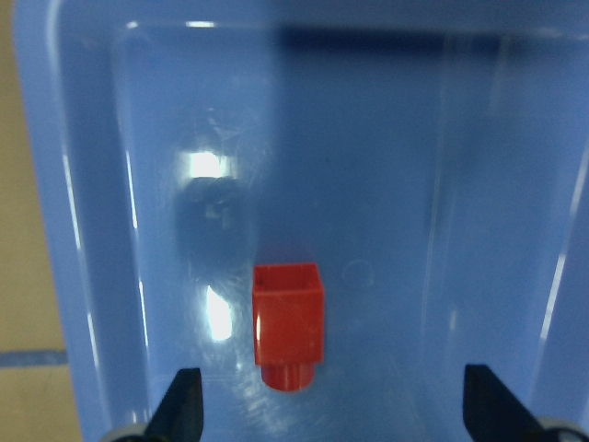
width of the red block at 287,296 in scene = 3.1 cm
